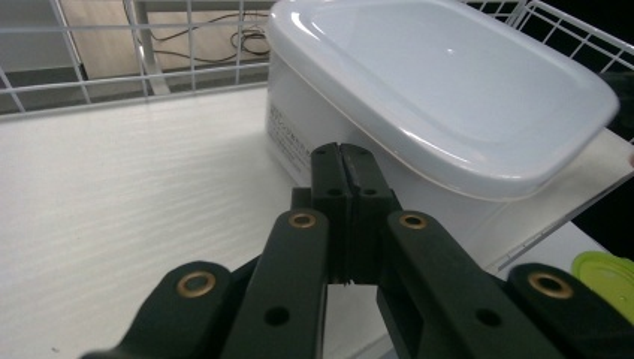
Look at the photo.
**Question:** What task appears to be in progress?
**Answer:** Handling a lidded container with a gripper.

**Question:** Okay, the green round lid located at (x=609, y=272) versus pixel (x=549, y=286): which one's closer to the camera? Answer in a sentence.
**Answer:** Pretty sure it's pixel (x=549, y=286).

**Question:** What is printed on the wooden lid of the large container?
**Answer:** The lid of the large container is not wooden; it is a glossy white lid with no visible print.

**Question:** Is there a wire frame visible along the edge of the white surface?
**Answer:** Yes, there is.

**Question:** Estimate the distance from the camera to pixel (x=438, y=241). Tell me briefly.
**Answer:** 71 mm or so.

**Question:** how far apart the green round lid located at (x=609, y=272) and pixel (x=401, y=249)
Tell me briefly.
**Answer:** About 421 mm apart.

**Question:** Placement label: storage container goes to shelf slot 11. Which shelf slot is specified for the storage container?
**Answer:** Shelf slot 11.

